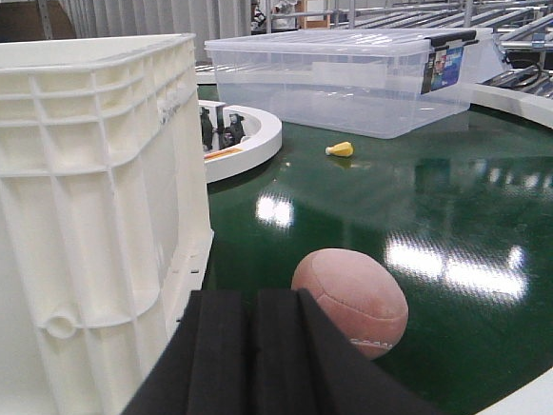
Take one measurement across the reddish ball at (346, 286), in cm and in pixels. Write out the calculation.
Actual size: about 8.3 cm
Edge pixels: (310, 253), (402, 336)
Size in pixels = sqrt((402 - 310)^2 + (336 - 253)^2) = 124 px
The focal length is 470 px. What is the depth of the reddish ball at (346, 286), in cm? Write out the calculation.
Depth = focal length * actual size / size in pixels = 470 * 8.3 / 124 = 31.5 cm
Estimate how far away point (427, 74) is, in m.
0.910
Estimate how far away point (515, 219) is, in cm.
54.6
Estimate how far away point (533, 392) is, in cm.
28.5
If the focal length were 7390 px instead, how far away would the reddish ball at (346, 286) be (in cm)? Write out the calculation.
Depth = focal length * actual size / size in pixels = 7390 * 8.3 / 124 = 494.7 cm
